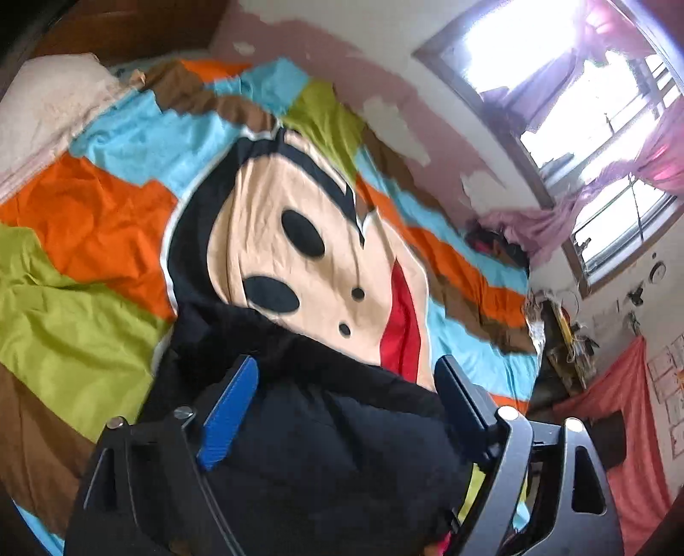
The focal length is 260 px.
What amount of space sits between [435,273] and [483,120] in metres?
0.723

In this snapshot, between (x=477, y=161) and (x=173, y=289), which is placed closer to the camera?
(x=173, y=289)

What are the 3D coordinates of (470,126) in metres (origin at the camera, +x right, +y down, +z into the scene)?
(0.540, -0.682, 0.856)

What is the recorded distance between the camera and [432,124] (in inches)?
35.48

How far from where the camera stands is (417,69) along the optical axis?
74.4 cm

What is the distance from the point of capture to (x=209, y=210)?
384mm

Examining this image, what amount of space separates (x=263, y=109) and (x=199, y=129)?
19.2cm

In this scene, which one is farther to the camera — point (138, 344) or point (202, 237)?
point (202, 237)

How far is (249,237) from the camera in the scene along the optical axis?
415 mm

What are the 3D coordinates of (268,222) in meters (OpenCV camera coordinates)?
(-0.133, -0.116, 0.442)

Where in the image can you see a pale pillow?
(46, 111)

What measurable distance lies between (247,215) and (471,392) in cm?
42.7

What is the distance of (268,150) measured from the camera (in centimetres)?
46.4

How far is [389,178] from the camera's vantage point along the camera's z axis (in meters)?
0.865

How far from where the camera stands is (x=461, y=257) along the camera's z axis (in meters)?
0.895

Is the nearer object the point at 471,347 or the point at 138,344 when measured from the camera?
the point at 138,344

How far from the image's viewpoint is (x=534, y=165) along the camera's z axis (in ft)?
2.873

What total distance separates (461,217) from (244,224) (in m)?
1.081
